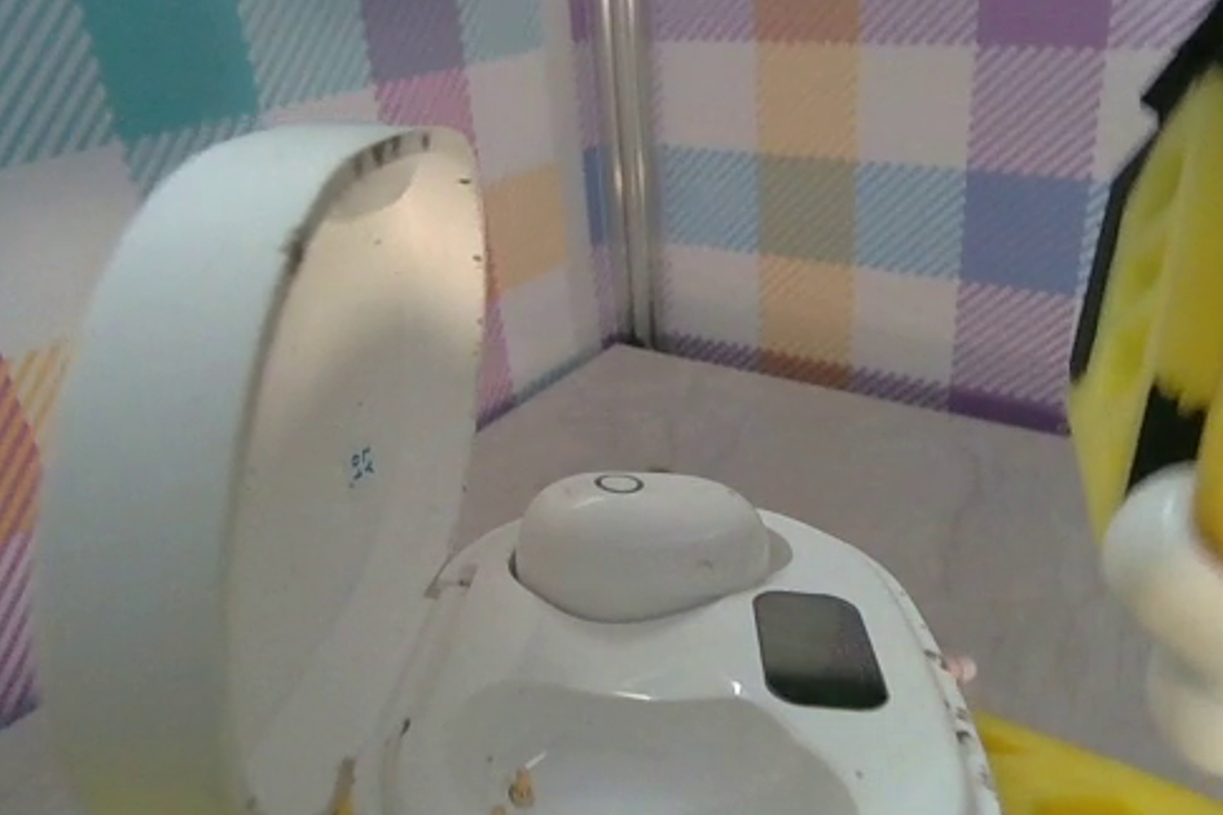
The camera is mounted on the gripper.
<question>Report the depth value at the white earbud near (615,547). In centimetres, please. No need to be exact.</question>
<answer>8 centimetres</answer>
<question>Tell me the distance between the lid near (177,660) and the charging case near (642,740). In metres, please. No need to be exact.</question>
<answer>0.03 metres</answer>
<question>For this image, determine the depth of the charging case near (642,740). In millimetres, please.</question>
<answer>65 millimetres</answer>
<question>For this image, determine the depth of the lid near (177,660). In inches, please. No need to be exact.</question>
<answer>2 inches</answer>
